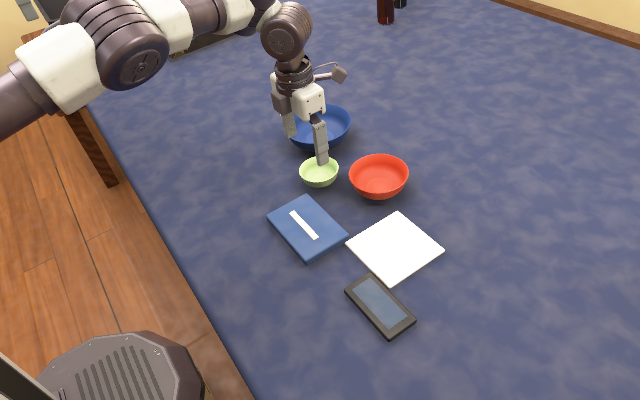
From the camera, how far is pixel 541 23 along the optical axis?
1382mm

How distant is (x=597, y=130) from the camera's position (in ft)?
3.315

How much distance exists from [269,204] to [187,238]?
178 mm

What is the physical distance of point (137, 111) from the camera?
4.243ft

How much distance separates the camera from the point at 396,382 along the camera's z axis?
2.201 ft

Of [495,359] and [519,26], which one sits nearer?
[495,359]

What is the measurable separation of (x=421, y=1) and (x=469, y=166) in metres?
0.869

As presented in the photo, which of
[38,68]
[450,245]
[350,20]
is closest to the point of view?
[38,68]

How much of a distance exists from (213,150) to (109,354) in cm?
69.1

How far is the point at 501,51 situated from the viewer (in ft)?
4.245

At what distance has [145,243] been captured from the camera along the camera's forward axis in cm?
196.8

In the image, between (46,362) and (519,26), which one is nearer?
(519,26)

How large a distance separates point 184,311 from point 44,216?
3.220 ft

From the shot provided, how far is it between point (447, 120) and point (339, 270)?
0.496m

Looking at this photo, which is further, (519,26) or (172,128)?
(519,26)

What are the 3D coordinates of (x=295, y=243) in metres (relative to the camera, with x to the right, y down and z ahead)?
(-0.046, 0.081, 0.858)

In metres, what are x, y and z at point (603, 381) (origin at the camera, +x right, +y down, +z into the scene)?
(0.392, 0.251, 0.638)

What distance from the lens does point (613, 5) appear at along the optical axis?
2.622 metres

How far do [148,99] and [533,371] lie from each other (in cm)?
117.5

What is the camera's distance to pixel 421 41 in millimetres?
1389

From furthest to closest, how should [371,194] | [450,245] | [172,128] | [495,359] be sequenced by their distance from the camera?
[172,128]
[371,194]
[450,245]
[495,359]

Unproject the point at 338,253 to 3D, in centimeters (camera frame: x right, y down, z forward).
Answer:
(3.4, 9.9, 85.2)

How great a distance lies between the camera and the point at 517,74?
120.3 cm
